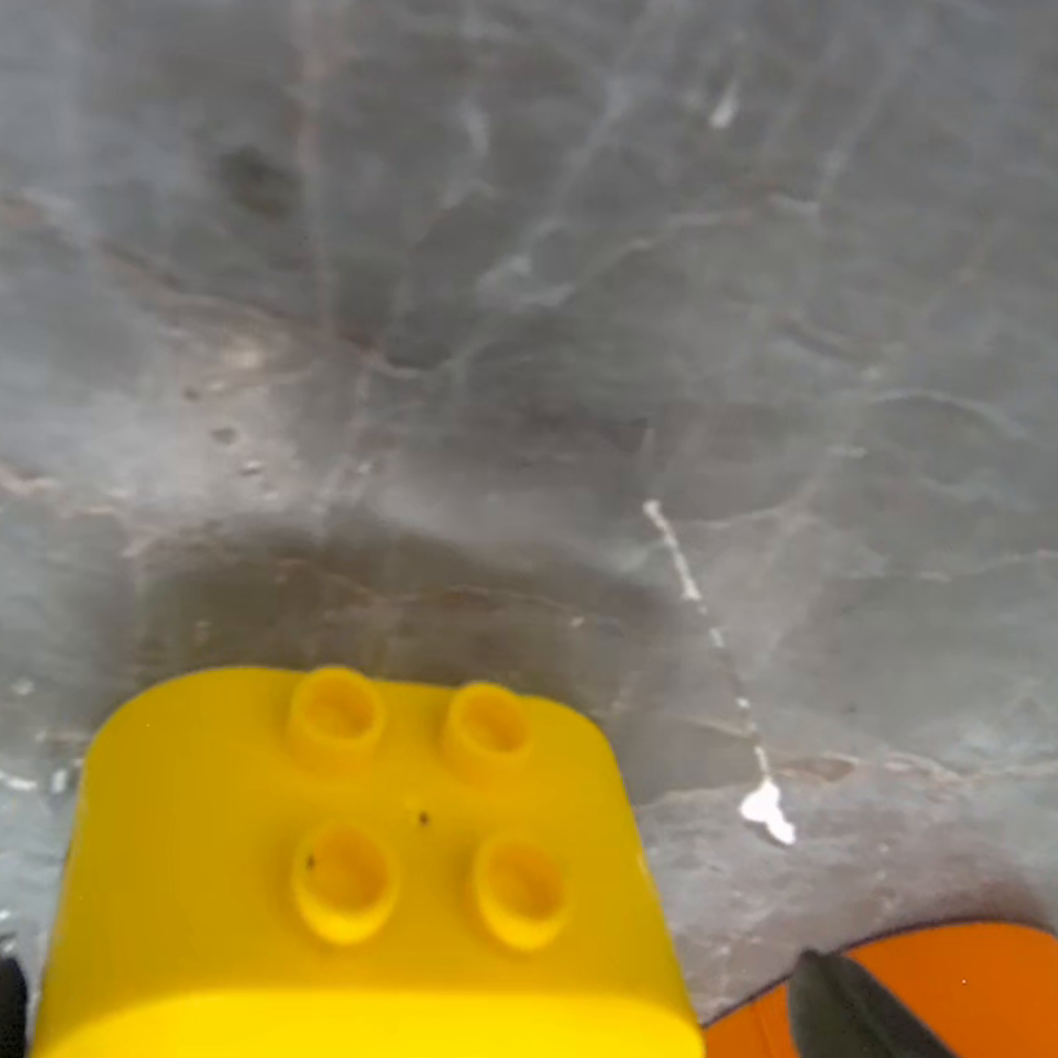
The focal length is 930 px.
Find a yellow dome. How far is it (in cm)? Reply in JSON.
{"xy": [354, 875], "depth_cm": 7.9}
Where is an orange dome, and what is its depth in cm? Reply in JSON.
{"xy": [1011, 1031], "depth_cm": 13.9}
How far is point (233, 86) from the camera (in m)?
0.063
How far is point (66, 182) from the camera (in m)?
0.066
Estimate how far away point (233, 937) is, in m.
0.075
